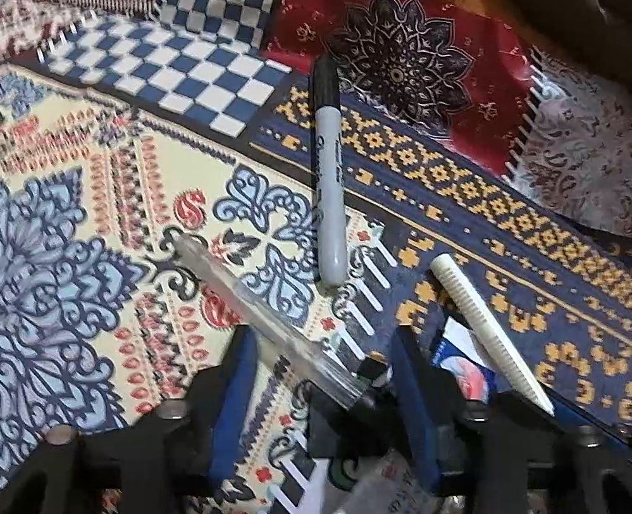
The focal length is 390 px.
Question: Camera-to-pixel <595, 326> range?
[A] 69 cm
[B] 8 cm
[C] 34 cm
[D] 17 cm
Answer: [D] 17 cm

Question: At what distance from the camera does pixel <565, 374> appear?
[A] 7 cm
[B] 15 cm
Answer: [B] 15 cm

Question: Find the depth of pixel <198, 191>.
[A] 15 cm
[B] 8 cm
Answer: [A] 15 cm

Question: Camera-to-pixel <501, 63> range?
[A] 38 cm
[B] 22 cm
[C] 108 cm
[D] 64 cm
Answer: [B] 22 cm

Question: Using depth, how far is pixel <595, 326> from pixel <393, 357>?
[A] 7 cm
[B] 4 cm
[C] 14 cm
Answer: [C] 14 cm

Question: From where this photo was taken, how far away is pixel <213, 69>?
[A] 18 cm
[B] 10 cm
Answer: [A] 18 cm

